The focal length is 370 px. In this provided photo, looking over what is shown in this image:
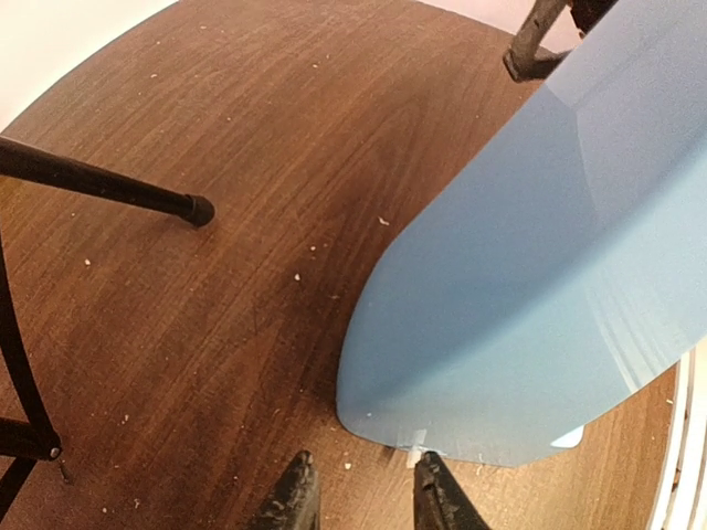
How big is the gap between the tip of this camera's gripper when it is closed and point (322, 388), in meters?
0.097

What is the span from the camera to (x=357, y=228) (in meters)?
0.235

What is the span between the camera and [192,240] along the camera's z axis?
222mm

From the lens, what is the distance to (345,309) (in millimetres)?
210

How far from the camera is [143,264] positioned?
211 millimetres

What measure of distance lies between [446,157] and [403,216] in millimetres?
72

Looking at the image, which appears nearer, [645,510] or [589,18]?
[589,18]

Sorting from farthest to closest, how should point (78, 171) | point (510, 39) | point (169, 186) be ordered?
point (510, 39) → point (169, 186) → point (78, 171)

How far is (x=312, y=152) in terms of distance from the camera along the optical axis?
0.263 metres

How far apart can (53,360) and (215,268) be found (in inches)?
5.01

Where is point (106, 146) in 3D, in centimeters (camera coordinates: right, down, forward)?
(-22.4, -11.4, 25.9)

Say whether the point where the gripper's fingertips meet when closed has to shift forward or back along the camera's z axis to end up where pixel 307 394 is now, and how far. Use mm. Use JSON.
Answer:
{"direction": "forward", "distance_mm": 92}

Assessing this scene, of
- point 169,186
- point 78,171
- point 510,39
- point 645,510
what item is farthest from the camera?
point 510,39

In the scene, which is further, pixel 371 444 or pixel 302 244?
pixel 302 244

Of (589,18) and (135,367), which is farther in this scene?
(135,367)

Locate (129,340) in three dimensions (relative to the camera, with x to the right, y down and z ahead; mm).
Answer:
(-138, 38, 188)

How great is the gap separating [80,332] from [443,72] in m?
0.385

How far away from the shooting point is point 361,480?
0.548 feet

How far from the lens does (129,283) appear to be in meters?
0.205

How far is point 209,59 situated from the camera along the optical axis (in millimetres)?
323

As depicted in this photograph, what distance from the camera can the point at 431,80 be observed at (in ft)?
1.060

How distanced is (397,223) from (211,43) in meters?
0.316

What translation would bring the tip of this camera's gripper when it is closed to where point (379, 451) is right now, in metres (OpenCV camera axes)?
(0.007, 0.036, 0.082)

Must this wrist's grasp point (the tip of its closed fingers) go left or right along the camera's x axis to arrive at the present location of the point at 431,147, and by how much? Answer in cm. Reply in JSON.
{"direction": "right", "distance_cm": 5.2}

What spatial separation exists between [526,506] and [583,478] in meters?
0.041

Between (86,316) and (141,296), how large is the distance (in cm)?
4.3

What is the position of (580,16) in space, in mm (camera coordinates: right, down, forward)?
(111, -133, 135)
